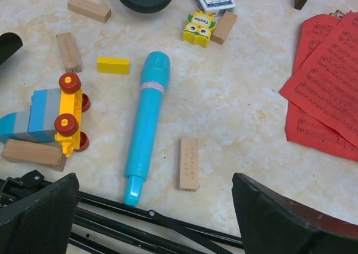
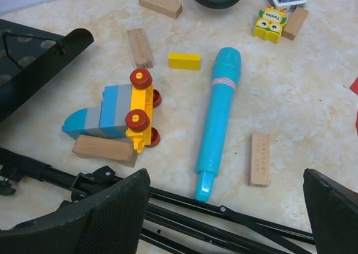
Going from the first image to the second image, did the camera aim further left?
yes
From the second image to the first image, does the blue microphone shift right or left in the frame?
left
